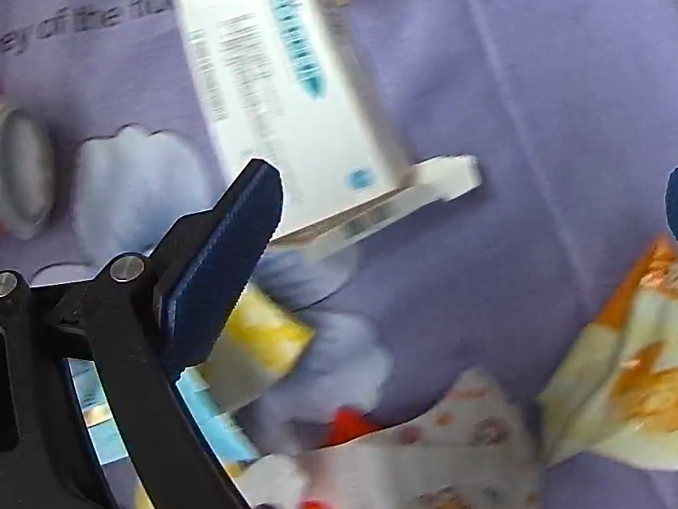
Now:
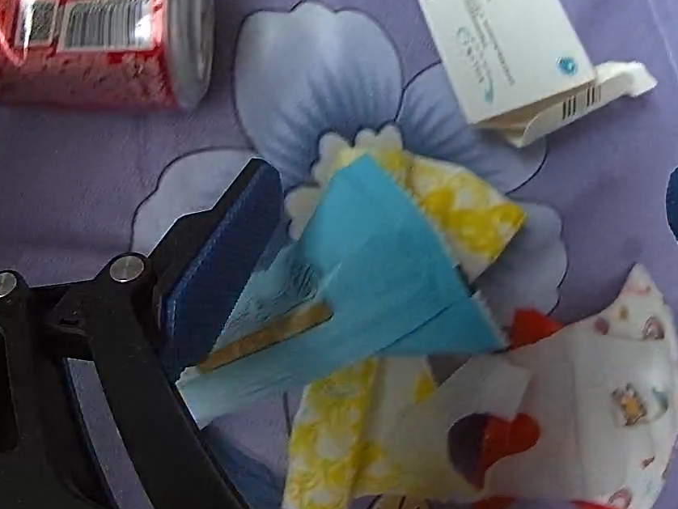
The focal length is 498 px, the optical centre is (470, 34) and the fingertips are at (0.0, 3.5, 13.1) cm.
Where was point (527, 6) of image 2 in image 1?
[317, 117]
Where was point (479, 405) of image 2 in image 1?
[273, 498]
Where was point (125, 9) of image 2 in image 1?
out of view
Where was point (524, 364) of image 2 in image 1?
[310, 471]
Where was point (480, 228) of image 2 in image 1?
[267, 344]
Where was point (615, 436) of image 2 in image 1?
out of view
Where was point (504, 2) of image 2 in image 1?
[295, 115]
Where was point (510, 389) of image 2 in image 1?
[292, 491]
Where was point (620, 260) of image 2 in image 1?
[452, 361]
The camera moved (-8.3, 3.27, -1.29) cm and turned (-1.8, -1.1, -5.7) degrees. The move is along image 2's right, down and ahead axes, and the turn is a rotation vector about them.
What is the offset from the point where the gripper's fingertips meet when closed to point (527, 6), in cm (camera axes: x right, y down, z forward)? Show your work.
Same point in image 1: (317, 117)
Lens distortion: small
Corrected for the turn = (317, 117) rotated by (1.8, 1.1, 5.7) degrees = (321, 86)
Shift in x = 321 − 527 = -206 px
Pixels from centre = 321 − 470 = -149 px
Depth = (focal length × move right − pixels from centre × move ahead) ÷ shift = (498 × (-8.3) − (-149) × (-1.29)) ÷ (-206) = (-4133.4 − 192.21) ÷ (-206) = -4325.61 ÷ (-206) = 21.0 cm
Right of the camera = (x − centre x) × depth ÷ focal length = (527 − 470) × 21.0 ÷ 498 = 2.4 cm
Down from the camera = (y − centre y) × depth ÷ focal length = (6 − 34) × 21.0 ÷ 498 = -1.2 cm
Offset = (right, down, depth) − fingertips = (2.4, -1.2, 21.0) − (0.0, 3.5, 13.1) = (2.4, -4.7, 7.9) cm
Between the fingers? no
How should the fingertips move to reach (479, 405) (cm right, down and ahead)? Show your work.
Same point in image 1: (273, 498)
Lens distortion: too large to triangulate
Estimated depth ≈ 12.4 cm
Right of the camera ≈ 0.3 cm
Down from the camera ≈ 11.6 cm
Offset = (right, down, depth) − fingertips = (0.3, 11.6, 12.4) − (0.0, 3.5, 13.1) = (0.3, 8.1, -0.7) cm
Between the fingers? no
